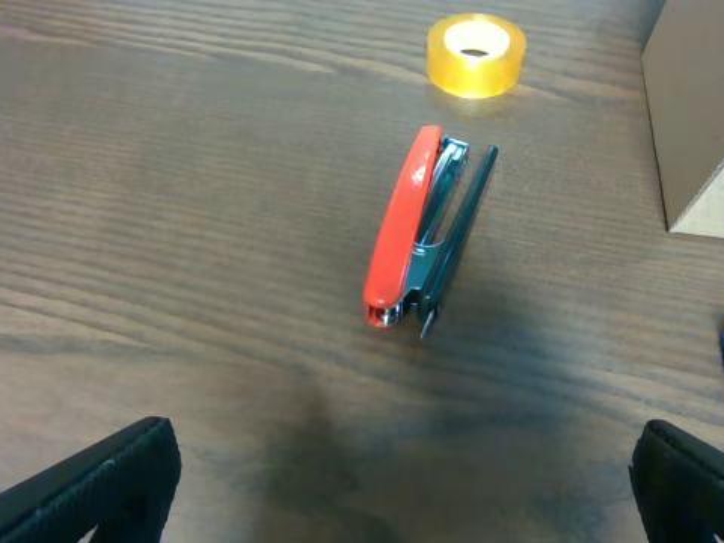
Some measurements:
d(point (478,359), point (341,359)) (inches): 2
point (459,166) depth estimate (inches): 9
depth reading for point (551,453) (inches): 7
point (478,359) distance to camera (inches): 8
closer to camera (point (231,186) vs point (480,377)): point (480,377)
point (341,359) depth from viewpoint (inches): 8
